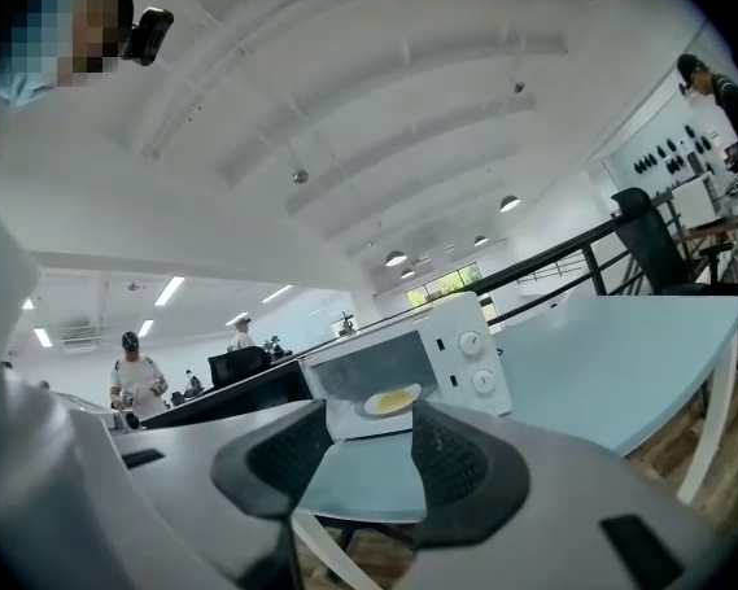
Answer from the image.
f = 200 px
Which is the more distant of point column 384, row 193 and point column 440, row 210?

Point column 440, row 210

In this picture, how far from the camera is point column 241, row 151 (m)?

1.94 meters

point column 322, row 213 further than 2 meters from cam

Yes

